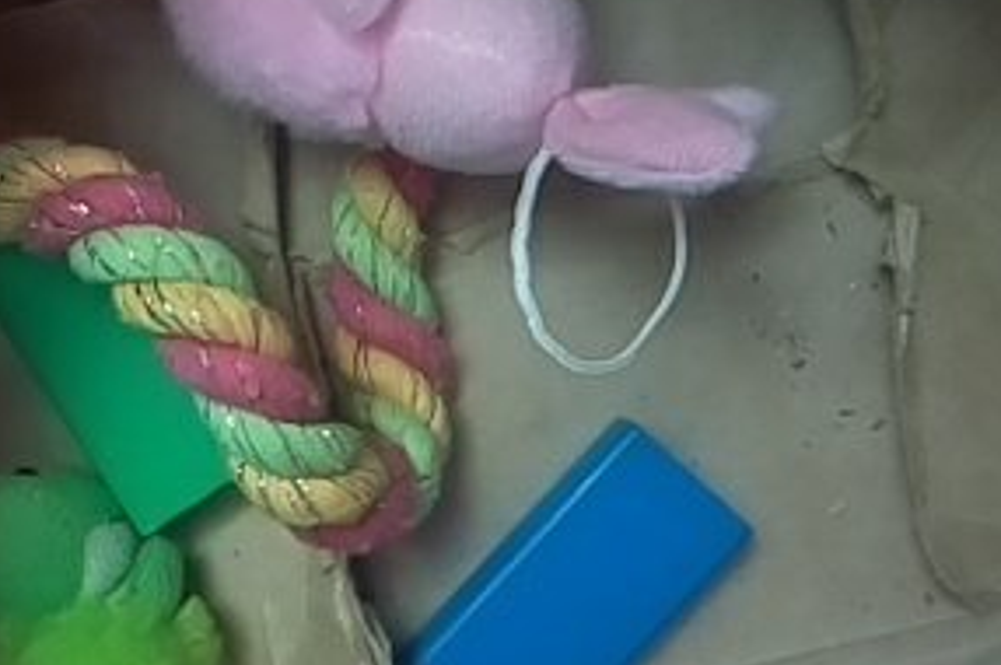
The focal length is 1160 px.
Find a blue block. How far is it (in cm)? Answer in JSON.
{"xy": [631, 537], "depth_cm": 20.8}
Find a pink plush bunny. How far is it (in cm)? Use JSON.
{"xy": [421, 33], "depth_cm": 15.6}
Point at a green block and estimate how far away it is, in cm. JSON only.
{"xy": [134, 418], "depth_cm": 20.6}
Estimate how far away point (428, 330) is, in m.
0.206
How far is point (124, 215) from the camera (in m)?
0.165
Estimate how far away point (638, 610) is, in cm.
21.0
